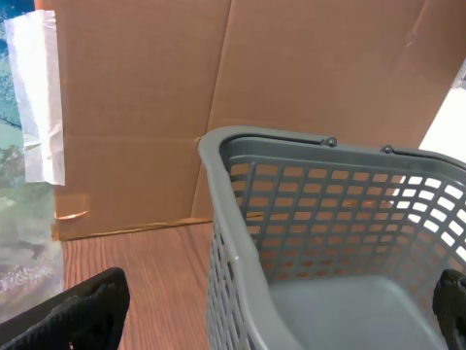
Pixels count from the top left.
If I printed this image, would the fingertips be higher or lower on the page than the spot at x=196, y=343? higher
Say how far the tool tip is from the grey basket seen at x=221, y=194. 14.4 cm
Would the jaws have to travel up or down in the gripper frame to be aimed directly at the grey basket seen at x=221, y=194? down
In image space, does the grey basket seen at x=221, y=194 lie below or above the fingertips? above
